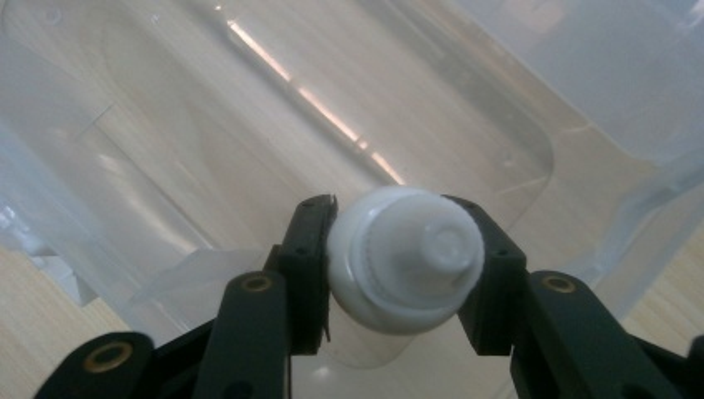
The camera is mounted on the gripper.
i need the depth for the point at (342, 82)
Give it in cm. The camera is 21.1 cm from the point at (342, 82).
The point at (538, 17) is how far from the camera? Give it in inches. Approximately 8.6 in.
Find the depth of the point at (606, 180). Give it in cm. 20.9 cm, roughly.
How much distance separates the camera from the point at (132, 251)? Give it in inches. 7.8 in, roughly.
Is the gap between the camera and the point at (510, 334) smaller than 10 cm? yes
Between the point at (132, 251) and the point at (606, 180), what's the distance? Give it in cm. Roughly 27.3 cm.
